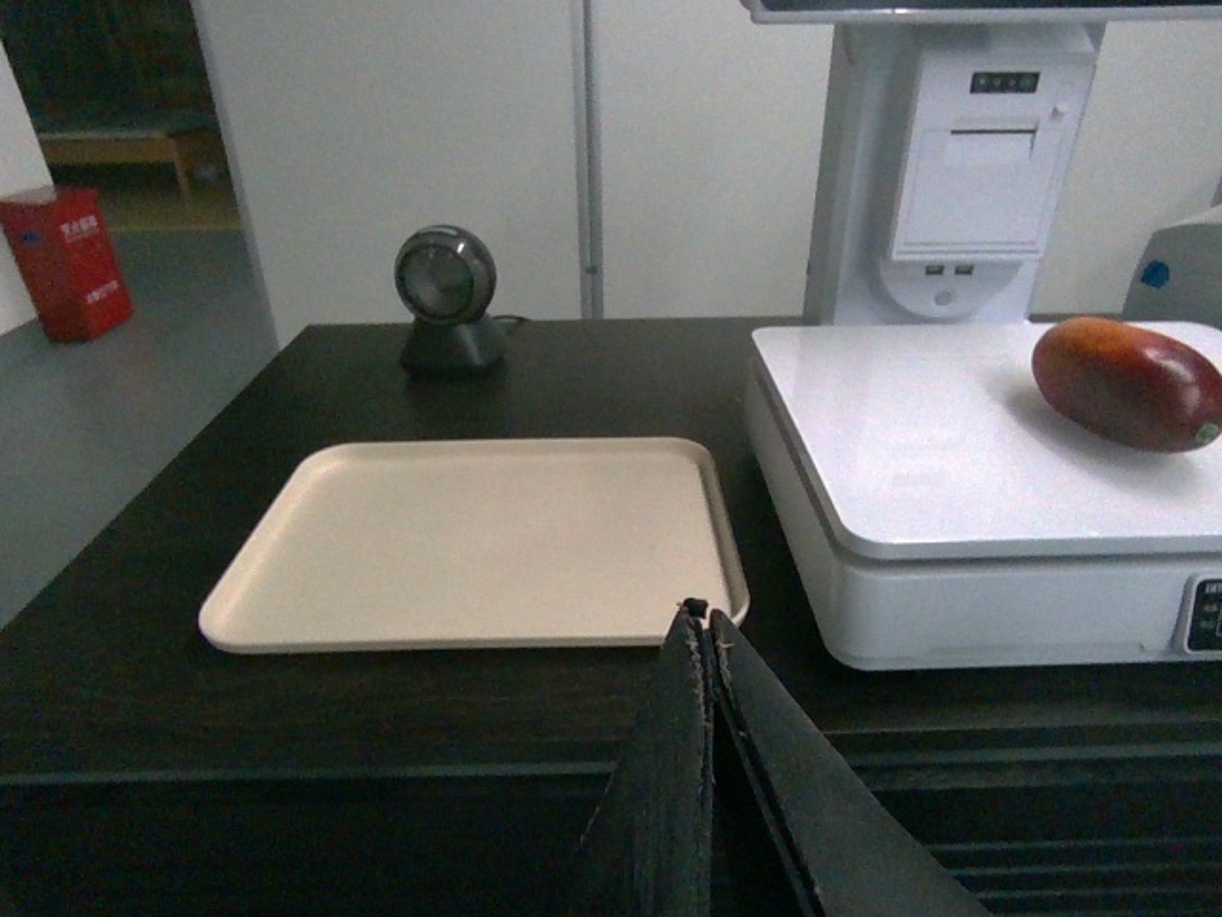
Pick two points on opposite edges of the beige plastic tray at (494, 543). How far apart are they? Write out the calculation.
Physical span ~ 30.2 cm
Opposite edges: (241, 549), (732, 539)
Apparent span = sqrt((732 - 241)**2 + (549 - 539)**2) = 491 px
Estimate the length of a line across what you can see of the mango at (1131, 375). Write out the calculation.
Physical span ~ 6.1 cm
Opposite edges: (1110, 440), (1147, 329)
Apparent span = sqrt((1147 - 1110)**2 + (440 - 329)**2) = 117 px
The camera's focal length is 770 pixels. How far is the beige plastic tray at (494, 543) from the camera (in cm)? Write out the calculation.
Distance from the camera = focal length * physical span / apparent span = 770 * 30.2 / 491 = 47.4 cm
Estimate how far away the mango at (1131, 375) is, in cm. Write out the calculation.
Distance from the camera = focal length * physical span / apparent span = 770 * 6.1 / 117 = 40.1 cm
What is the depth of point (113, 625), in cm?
42.5
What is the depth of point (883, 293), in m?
0.633
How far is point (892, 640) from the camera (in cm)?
35.7
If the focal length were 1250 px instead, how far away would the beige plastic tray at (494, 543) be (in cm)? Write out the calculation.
Distance from the camera = focal length * physical span / apparent span = 1250 * 30.2 / 491 = 76.9 cm
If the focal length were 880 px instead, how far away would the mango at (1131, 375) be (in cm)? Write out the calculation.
Distance from the camera = focal length * physical span / apparent span = 880 * 6.1 / 117 = 45.9 cm
